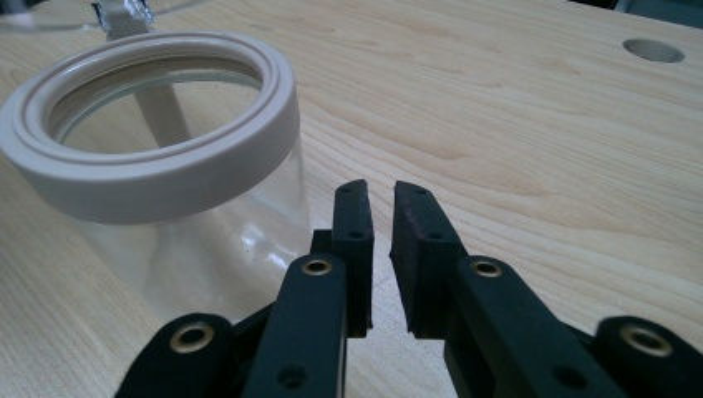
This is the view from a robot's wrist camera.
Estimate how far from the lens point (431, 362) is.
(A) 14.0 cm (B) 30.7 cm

A

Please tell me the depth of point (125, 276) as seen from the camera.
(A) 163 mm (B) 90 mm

A

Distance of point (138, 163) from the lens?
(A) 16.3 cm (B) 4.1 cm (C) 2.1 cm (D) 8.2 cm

D

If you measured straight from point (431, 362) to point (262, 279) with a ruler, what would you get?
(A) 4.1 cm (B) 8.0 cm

B

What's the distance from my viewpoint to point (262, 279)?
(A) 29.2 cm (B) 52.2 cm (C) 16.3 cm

C

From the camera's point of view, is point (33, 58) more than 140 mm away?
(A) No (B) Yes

B

